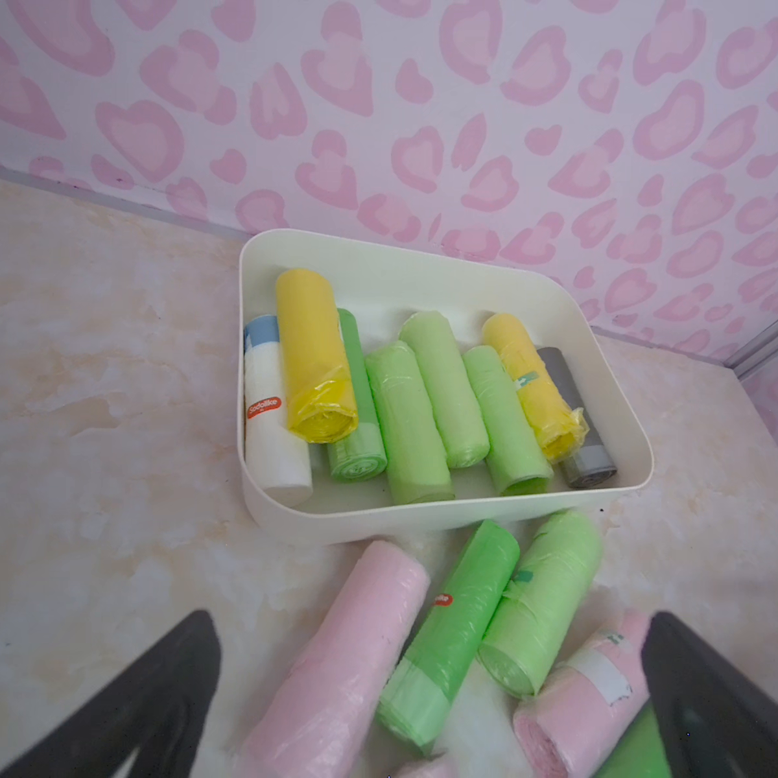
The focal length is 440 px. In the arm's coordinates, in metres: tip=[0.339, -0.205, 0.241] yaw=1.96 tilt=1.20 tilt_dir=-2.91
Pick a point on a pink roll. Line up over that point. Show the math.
Pink roll: pixel (332, 666)
Going straight down, the gripper lands at: (294, 716)
Gap right in the picture ≈ 0.017 m
Gap up in the picture ≈ 0.022 m
Picture right, in the arm's axes = (cos(yaw), sin(yaw)) = (cos(1.96), sin(1.96)) = (-0.379, 0.925)
Picture up, in the arm's axes = (-sin(yaw), cos(yaw)) = (-0.925, -0.379)
Move = gap right * picture right + gap up * picture up = 0.017 * (-0.379, 0.925) + 0.022 * (-0.925, -0.379) = (-0.027, 0.007) m
Goal = tip + move = (0.339, -0.205) + (-0.027, 0.007) = (0.312, -0.198) m
Length of the move = sqrt((-0.027)^2 + 0.007^2) = 0.028 m
Lined up already (within 0.02 m)? 0.028 >= 0.02, so no
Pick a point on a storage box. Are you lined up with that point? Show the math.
Storage box: pixel (428, 521)
Going straight down, the gripper lands at: (294, 716)
Gap right in the picture ≈ 0.074 m
Gap up in the picture ≈ 0.111 m
Picture right, in the arm's axes = (cos(yaw), sin(yaw)) = (cos(1.96), sin(1.96)) = (-0.379, 0.925)
Picture up, in the arm's axes = (-sin(yaw), cos(yaw)) = (-0.925, -0.379)
Move = gap right * picture right + gap up * picture up = 0.074 * (-0.379, 0.925) + 0.111 * (-0.925, -0.379) = (-0.131, 0.026) m
Goal = tip + move = (0.339, -0.205) + (-0.131, 0.026) = (0.208, -0.179) m
Length of the move = sqrt((-0.131)^2 + 0.026^2) = 0.134 m
Lined up (within 0.02 m)? 0.134 >= 0.02, so no
